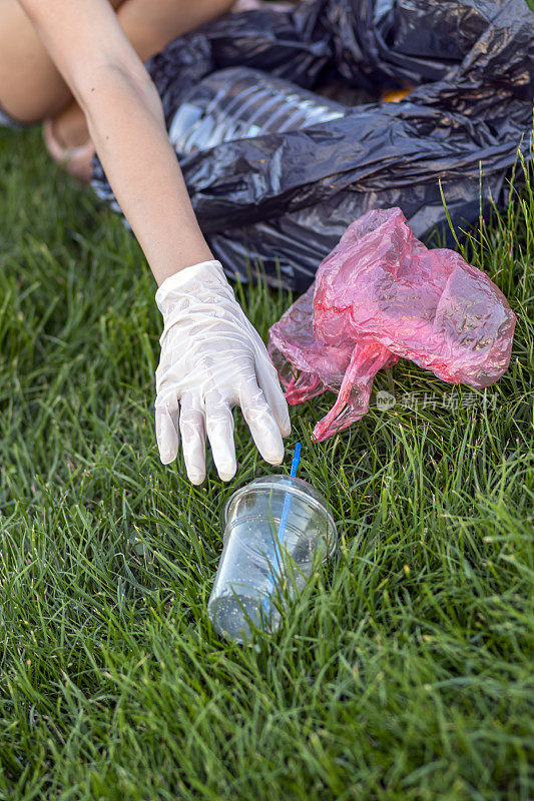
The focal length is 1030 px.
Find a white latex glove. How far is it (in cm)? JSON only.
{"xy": [213, 375], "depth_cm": 87.6}
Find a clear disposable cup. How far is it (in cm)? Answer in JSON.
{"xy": [268, 552], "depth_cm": 81.0}
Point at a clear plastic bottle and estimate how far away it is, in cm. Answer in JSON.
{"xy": [245, 109], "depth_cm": 114.1}
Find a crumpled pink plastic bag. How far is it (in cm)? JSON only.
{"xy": [389, 318], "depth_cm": 88.2}
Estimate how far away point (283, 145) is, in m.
1.03
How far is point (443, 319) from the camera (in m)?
0.88
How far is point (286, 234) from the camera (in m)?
1.06
